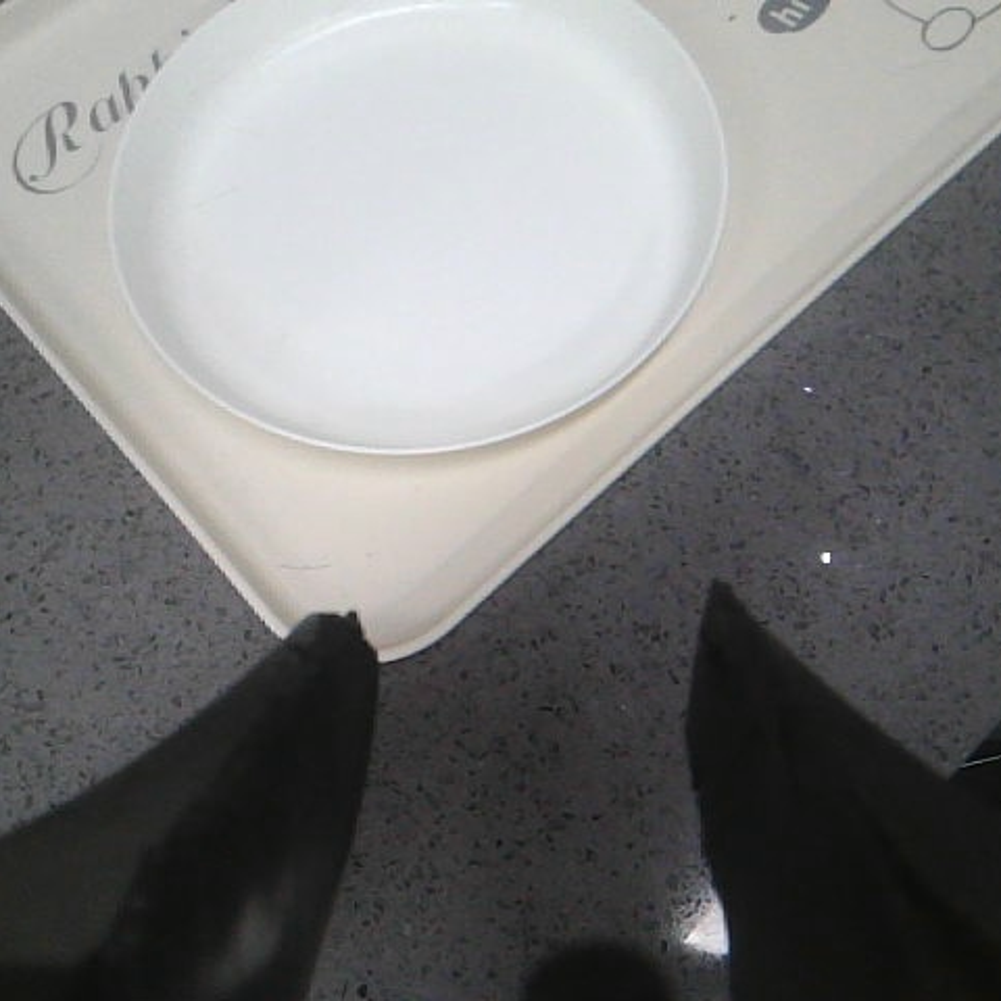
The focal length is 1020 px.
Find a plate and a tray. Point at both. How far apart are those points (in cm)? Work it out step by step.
Plate: pixel (409, 228), depth: about 32.1 cm
Tray: pixel (853, 105), depth: about 33.3 cm
Offset in the image plane: about 14.9 cm
Depth offset = 33.3 - 32.1 = 1.2 cm
Total distance = sqrt(offset in the image plane^2 + depth offset^2) = sqrt(14.9^2 + 1.2^2) = 14.9 cm
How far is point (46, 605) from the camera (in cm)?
28.3
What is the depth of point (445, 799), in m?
0.258
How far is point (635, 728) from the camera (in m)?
0.262
